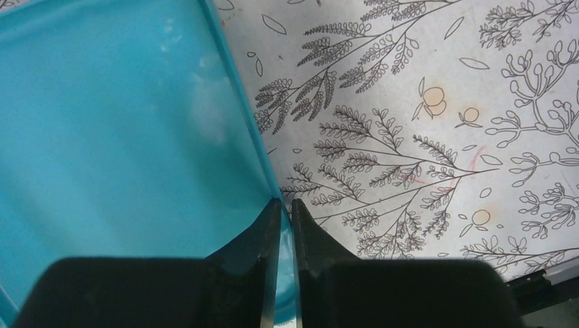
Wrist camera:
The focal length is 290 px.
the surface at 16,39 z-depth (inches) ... 5
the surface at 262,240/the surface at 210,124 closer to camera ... surface at 262,240
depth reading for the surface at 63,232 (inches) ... 6
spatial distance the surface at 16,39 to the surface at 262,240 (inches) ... 6
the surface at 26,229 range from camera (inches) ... 6
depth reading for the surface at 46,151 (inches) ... 6
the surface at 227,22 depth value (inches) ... 5
